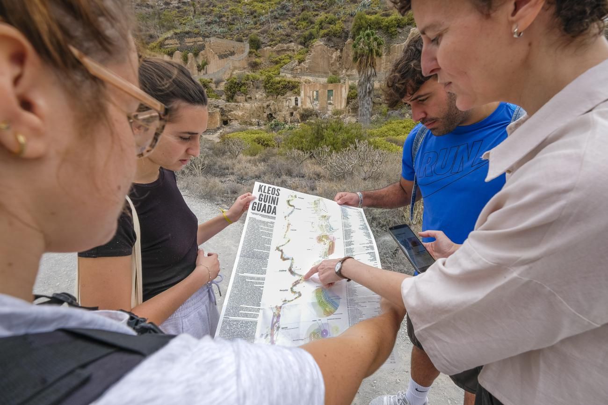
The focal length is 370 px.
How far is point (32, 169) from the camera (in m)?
0.471
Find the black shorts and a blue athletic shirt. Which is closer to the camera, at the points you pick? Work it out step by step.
Black shorts: at (458, 378), depth ~ 105.5 cm
Blue athletic shirt: at (456, 173), depth ~ 123.2 cm
Compare the depths: 105.5 < 123.2
Closer: black shorts
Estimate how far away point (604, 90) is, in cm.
61.3
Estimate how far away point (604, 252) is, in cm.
56.4
